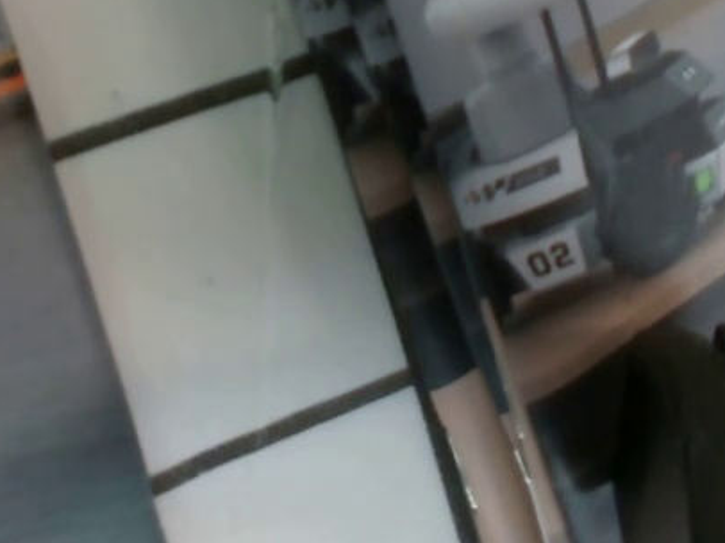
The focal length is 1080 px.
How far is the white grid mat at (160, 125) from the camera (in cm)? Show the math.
True span ~ 3.1 cm
Endpoints: (54, 158), (317, 77)
Span in pixels = sqrt((317 - 54)**2 + (158 - 77)**2) = 275 px
Distance from the camera = focal length * true span / span in pixels = 1080 * 3.1 / 275 = 12.2 cm
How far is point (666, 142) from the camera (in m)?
0.117
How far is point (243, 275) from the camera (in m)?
0.124
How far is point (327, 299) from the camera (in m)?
0.127
